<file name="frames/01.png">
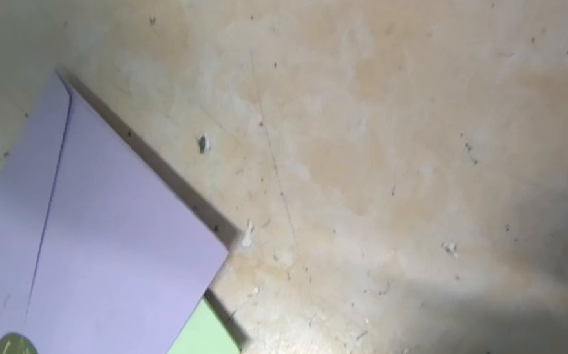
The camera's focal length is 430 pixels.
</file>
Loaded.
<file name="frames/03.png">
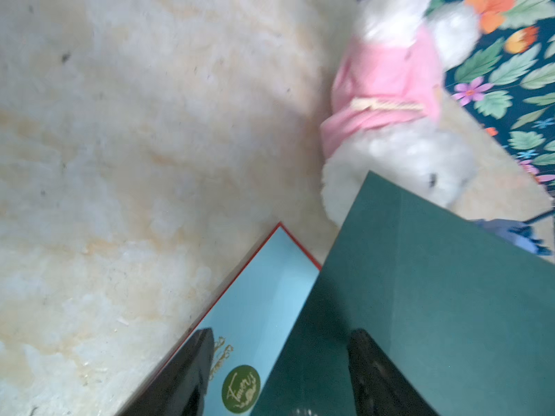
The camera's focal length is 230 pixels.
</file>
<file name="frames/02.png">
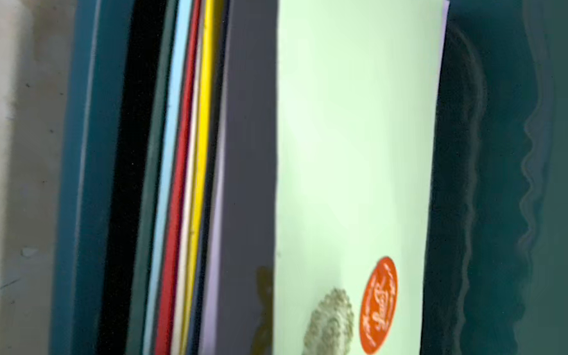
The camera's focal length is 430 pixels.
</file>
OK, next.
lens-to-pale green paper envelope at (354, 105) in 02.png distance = 3.9 inches.
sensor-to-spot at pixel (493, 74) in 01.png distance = 5.2 inches.
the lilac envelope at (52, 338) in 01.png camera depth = 8.9 inches.
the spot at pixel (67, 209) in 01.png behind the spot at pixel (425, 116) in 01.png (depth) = 3.1 inches.
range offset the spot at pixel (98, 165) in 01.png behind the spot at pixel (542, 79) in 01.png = 3.5 inches.
